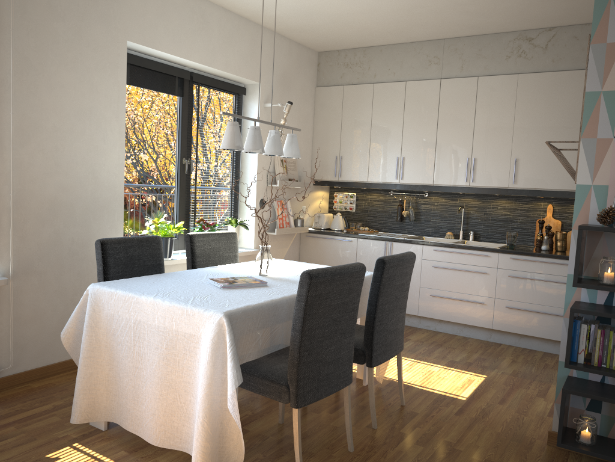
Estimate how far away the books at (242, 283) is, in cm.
294.5
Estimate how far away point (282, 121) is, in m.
5.026
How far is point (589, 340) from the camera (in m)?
2.636
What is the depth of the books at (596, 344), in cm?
264.0
